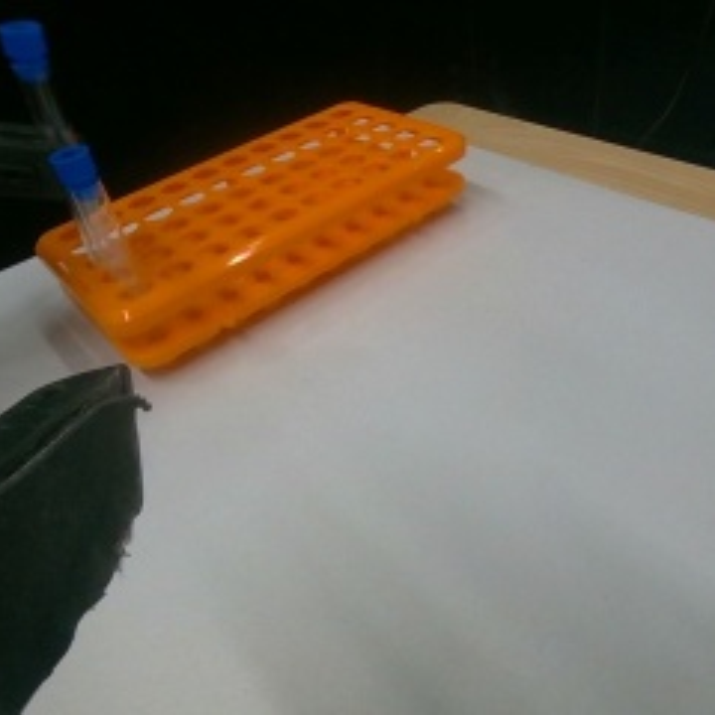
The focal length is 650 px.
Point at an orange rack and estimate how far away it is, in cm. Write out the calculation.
Pixel: (254, 224)
Edge pixels: (84, 308), (461, 137)
Apparent span = sqrt((461 - 84)**2 + (308 - 137)**2) = 414 px
Actual span ~ 24.1 cm
Distance from the camera = focal length * actual span / apparent span = 650 * 24.1 / 414 = 37.8 cm
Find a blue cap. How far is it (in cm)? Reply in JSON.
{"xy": [22, 34], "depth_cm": 24.4}
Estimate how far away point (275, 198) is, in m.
0.373
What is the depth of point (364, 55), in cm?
139.1
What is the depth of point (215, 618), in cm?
23.3
